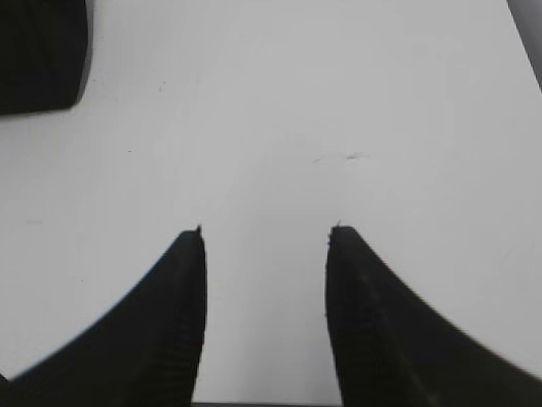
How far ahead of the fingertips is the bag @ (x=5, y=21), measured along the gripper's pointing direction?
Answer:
0.248 m
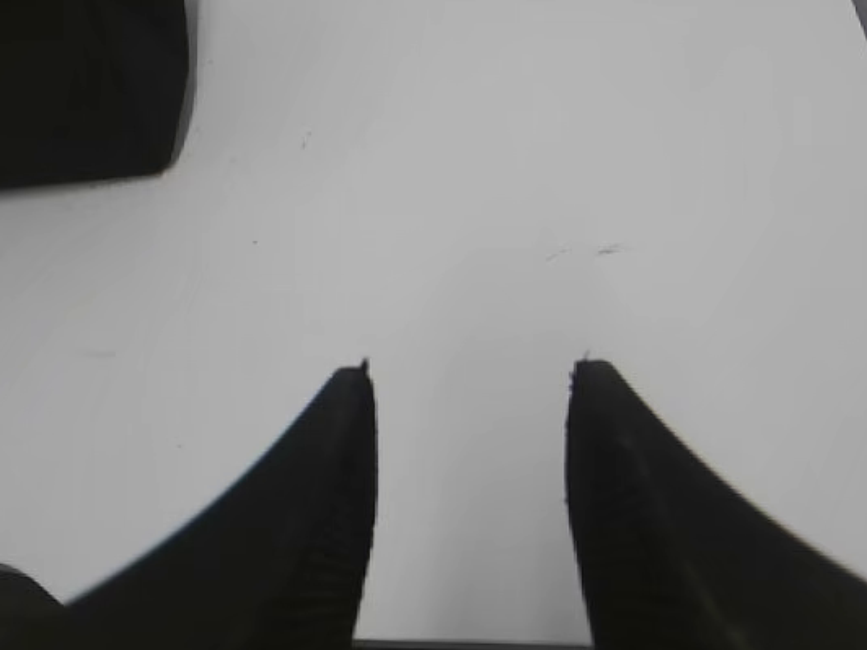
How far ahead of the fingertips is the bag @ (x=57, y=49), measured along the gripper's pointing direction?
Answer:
0.251 m
